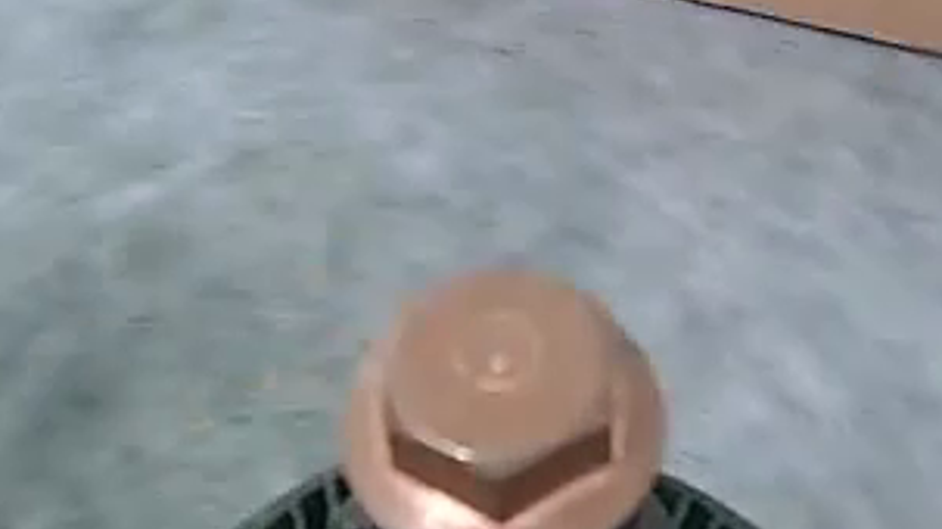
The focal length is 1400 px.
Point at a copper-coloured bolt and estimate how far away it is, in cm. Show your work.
Position in the image: (502, 412)
Edges: (346, 423), (660, 423)
Size in the image = 660 - 346 = 314 px
True size ~ 2.4 cm
Distance from the camera = focal length * true size / size in the image = 1400 * 2.4 / 314 = 10.7 cm
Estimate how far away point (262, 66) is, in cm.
30.2
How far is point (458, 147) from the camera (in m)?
0.296
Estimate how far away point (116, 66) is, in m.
0.298
